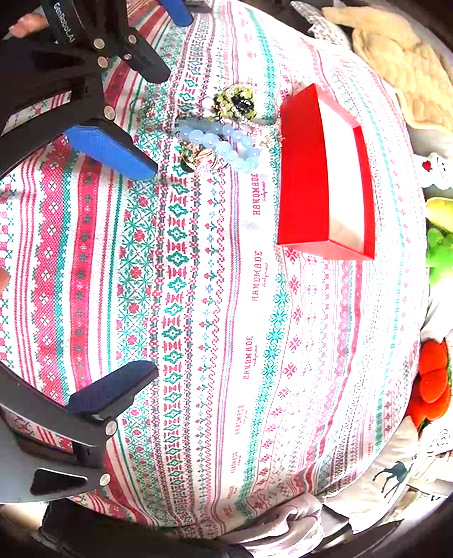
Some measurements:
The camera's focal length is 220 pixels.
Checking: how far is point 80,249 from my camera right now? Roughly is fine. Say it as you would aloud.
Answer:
Eleven centimetres.
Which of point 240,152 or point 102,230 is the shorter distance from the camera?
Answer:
Point 102,230.
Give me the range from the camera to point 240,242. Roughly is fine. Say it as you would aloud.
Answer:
Seventeen centimetres.
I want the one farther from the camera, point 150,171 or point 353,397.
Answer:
Point 353,397.
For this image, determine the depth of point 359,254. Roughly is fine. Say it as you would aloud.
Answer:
Sixteen centimetres.
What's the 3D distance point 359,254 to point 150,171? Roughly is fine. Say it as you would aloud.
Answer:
Eighteen centimetres.
